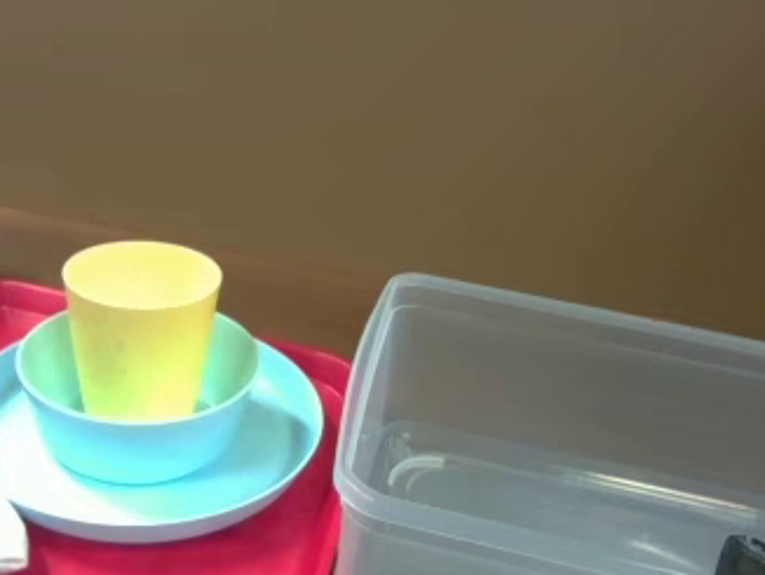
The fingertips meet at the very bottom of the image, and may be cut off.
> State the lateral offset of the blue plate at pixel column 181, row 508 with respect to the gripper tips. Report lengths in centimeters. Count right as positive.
-7.5
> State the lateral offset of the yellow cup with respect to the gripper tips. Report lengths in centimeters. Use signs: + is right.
-10.1
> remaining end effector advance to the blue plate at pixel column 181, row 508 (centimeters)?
20.2
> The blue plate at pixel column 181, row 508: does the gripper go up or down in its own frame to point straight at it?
down
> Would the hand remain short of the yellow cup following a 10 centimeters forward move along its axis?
Yes
